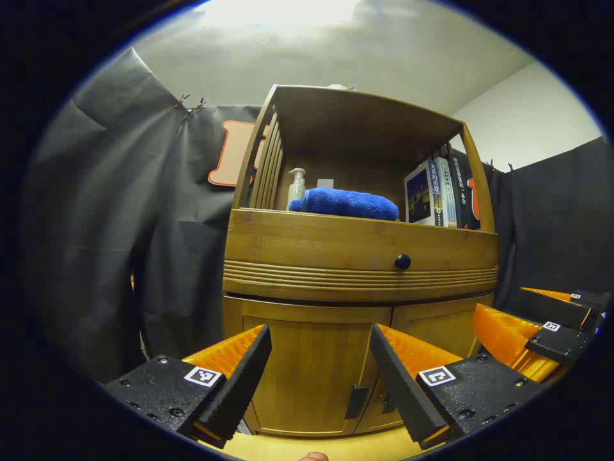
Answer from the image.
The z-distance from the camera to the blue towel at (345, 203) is 33 cm.
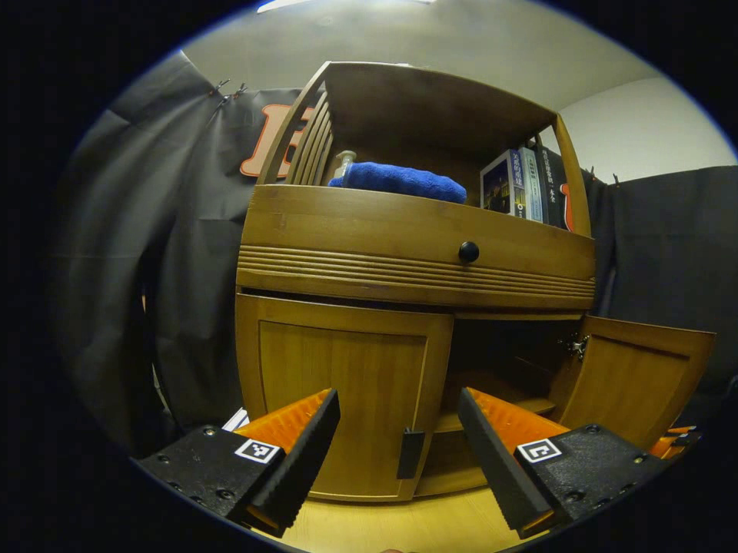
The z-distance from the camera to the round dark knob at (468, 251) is 26 cm.
